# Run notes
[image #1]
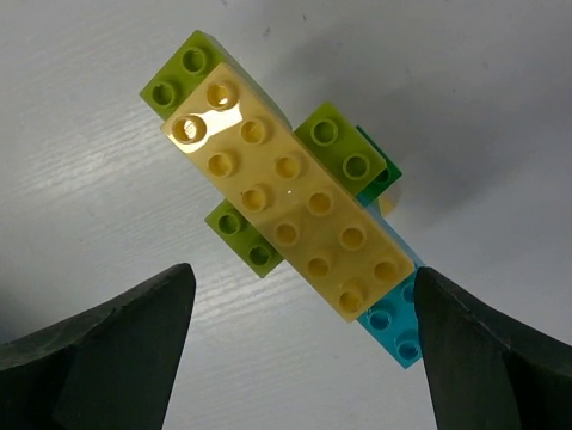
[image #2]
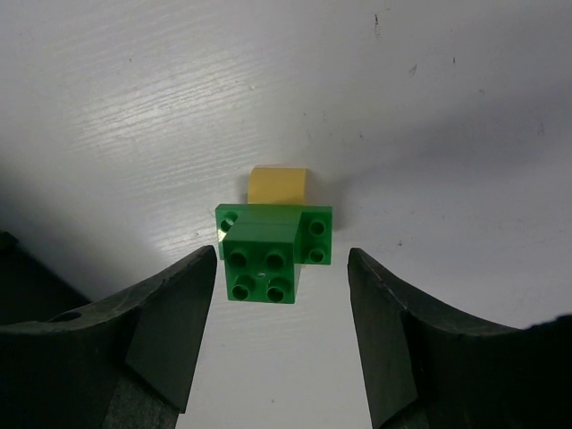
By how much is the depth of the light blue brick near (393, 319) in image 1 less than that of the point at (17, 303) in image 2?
4.3 centimeters
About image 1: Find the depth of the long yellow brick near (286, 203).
16.1 centimeters
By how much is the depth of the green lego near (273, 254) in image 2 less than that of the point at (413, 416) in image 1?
13.1 centimeters
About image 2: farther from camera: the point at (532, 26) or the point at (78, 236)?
The point at (78, 236)
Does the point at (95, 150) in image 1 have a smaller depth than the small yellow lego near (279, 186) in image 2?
No
